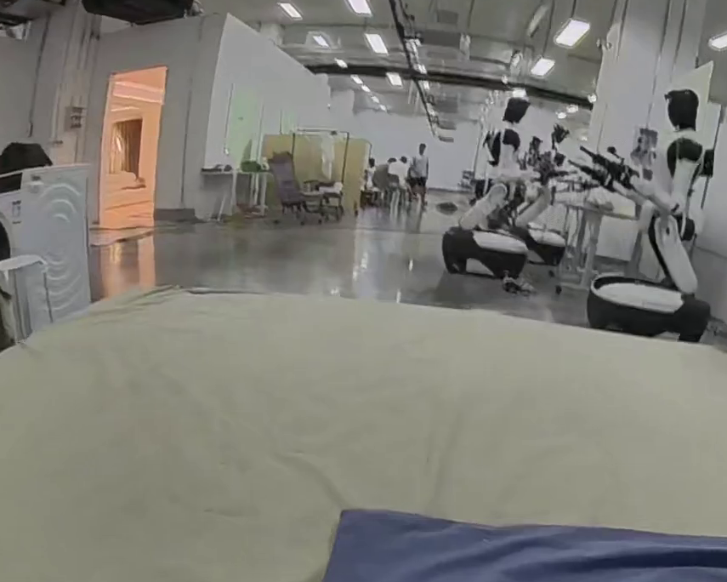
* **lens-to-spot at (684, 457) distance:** 1.6ft
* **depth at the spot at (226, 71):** 22.9ft
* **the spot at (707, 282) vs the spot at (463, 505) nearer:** The spot at (463, 505)
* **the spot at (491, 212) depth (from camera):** 13.0ft
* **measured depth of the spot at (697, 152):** 6.9ft
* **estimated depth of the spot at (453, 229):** 13.4ft
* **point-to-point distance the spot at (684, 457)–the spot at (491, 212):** 12.0ft
